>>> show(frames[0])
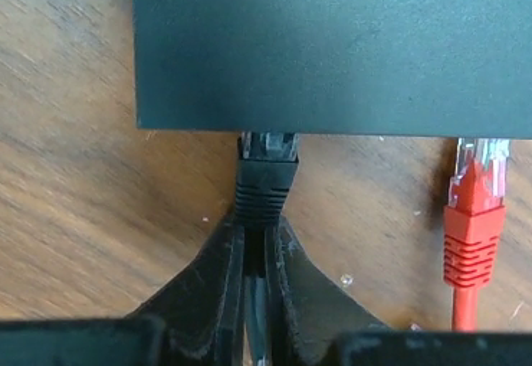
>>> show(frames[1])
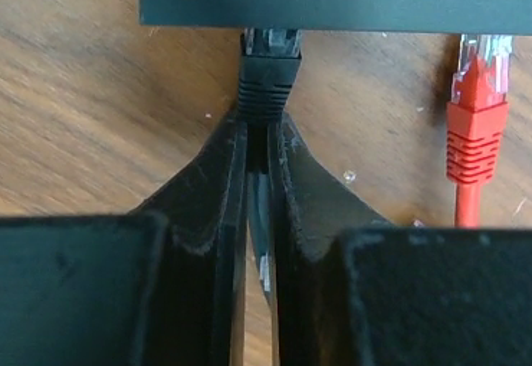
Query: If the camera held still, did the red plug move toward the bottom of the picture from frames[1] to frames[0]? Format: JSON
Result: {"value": "yes"}
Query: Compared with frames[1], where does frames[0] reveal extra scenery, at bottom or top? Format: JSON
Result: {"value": "top"}
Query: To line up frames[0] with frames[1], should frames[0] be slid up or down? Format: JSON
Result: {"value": "up"}
